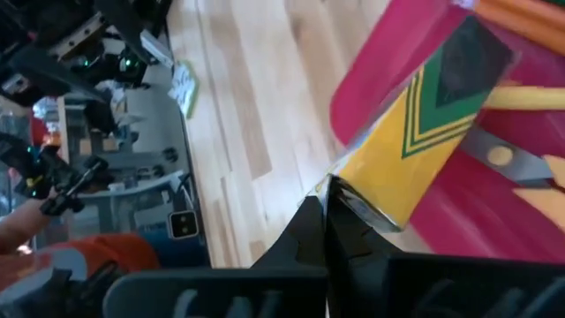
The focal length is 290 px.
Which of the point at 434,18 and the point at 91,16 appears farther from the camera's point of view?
the point at 91,16

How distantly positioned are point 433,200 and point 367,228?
133mm

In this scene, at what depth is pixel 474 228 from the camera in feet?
0.548

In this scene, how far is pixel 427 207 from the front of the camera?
0.620 ft

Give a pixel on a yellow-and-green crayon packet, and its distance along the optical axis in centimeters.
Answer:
[415, 145], 10.3 centimeters

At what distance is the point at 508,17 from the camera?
142 mm

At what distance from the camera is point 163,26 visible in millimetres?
610

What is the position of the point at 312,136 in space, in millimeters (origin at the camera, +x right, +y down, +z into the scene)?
(30, -23, 277)

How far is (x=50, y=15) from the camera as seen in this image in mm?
277

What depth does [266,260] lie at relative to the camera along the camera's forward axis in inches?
2.41

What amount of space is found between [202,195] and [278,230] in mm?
213

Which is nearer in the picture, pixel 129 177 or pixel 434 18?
pixel 434 18

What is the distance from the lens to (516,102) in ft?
0.425

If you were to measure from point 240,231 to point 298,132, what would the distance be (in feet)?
0.579

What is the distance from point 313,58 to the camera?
273mm

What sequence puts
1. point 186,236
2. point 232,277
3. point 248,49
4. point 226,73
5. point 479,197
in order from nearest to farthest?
1. point 232,277
2. point 479,197
3. point 248,49
4. point 226,73
5. point 186,236

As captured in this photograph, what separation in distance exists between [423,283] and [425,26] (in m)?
0.183

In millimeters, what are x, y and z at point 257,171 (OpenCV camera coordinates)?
(-31, 15, 355)
